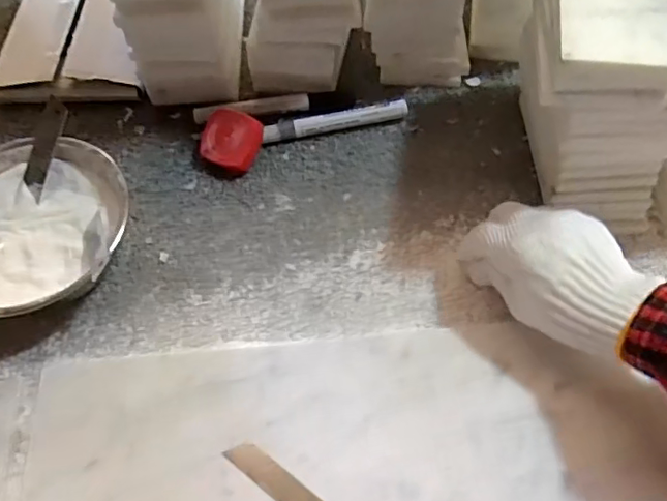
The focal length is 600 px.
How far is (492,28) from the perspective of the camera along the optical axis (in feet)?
1.79

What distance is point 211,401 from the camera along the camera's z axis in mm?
417

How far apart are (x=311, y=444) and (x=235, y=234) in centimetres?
18.3

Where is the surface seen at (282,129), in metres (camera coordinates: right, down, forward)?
(-0.044, -0.105, 0.530)

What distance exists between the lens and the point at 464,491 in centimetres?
37.8

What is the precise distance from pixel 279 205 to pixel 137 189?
12.2 cm

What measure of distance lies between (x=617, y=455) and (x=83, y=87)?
519 mm

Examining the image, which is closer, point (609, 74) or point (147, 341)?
point (609, 74)

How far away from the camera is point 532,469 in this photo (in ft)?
1.25

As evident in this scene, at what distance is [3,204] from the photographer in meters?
0.49

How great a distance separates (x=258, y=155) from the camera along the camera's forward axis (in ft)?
1.75

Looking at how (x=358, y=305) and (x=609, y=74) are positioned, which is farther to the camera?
(x=358, y=305)

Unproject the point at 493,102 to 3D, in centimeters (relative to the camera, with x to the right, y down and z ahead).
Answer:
(14.8, -13.6, 55.3)

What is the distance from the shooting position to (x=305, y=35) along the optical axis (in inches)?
19.66

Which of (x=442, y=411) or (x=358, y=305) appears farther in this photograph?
(x=358, y=305)

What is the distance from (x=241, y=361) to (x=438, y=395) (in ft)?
0.46

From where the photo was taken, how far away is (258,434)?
0.40 metres

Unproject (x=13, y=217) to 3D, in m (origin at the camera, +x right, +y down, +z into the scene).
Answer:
(-0.248, -0.025, 0.481)

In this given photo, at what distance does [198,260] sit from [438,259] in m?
0.19

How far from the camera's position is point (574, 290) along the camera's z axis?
0.37 m

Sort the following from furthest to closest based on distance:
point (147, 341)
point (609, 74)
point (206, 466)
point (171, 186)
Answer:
point (171, 186), point (147, 341), point (206, 466), point (609, 74)

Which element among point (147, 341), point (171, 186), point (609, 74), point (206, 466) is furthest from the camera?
point (171, 186)

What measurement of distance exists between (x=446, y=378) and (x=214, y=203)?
0.24m
